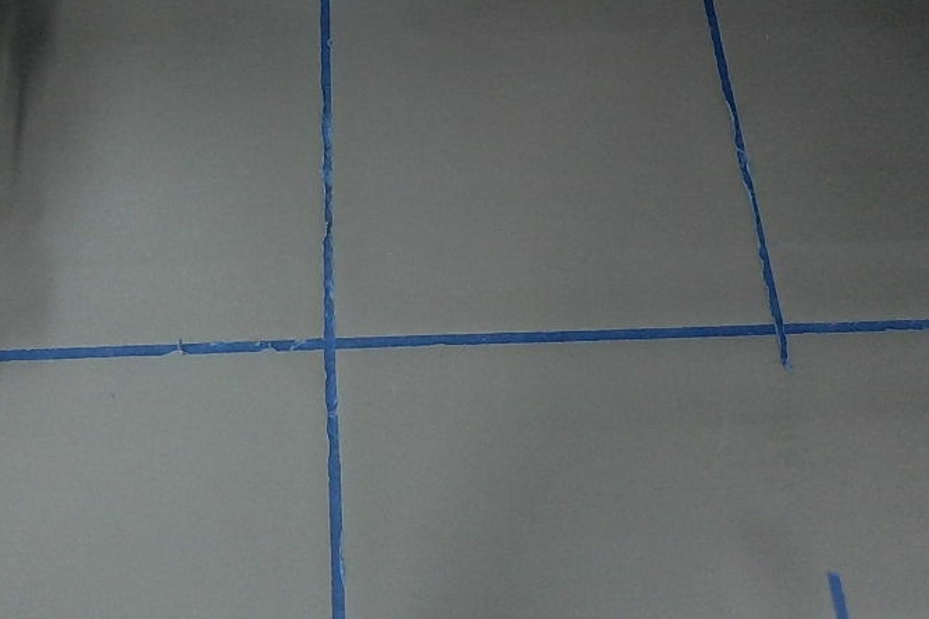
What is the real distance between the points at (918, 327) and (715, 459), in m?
0.23
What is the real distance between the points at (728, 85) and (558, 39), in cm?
17.5
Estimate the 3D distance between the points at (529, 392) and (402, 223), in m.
0.19
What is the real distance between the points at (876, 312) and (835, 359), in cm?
6.6
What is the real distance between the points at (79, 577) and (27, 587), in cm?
4.2
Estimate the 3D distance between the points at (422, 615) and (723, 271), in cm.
40.6
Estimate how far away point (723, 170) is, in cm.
92.3
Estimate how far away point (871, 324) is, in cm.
85.9
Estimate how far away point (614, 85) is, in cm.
96.1
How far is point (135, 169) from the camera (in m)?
0.89
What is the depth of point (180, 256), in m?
0.86
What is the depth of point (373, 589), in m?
0.75
